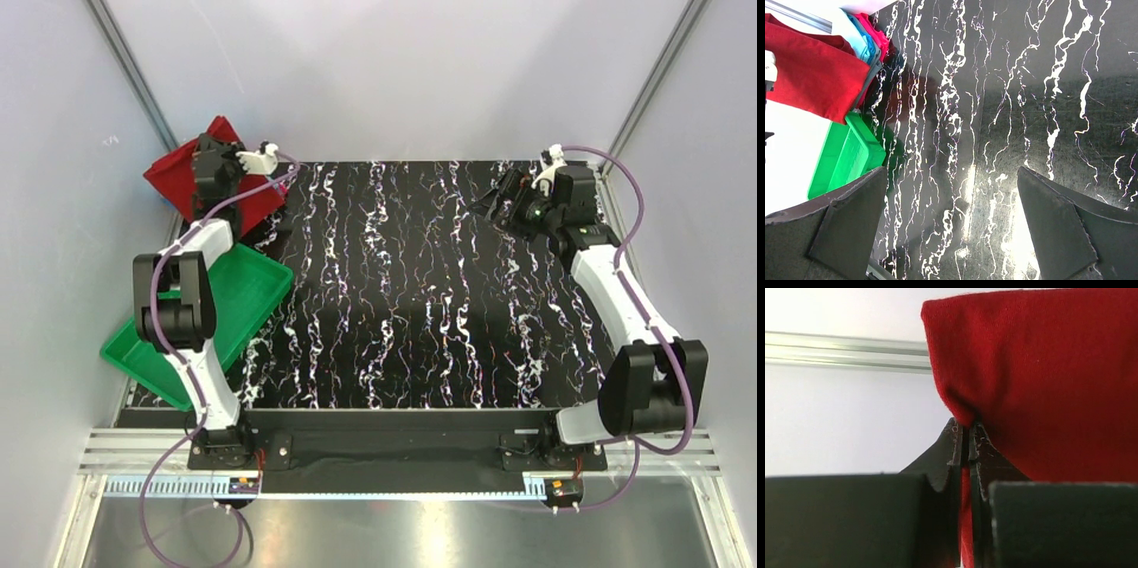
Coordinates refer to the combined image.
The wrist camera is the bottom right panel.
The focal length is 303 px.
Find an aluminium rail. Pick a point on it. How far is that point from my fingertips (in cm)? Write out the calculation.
Where the fingertips would meet: at (968, 430), depth ≈ 14.9 cm
Aluminium rail: at (824, 350), depth ≈ 37.8 cm
Ahead = object depth - fingertip depth = 37.8 - 14.9 = 22.9 cm
Right of the fingertips ≈ -18.4 cm
Down from the fingertips ≈ -7.1 cm
Straight-line distance = sqrt(ahead^2 + right^2 + down^2) = sqrt(22.9^2 + (-18.4)^2 + (-7.1)^2) = 30.2 cm
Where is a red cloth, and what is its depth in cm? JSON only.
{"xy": [1079, 373], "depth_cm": 12.0}
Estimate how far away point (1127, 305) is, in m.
0.112
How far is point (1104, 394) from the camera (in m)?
0.123
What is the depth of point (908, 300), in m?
0.327
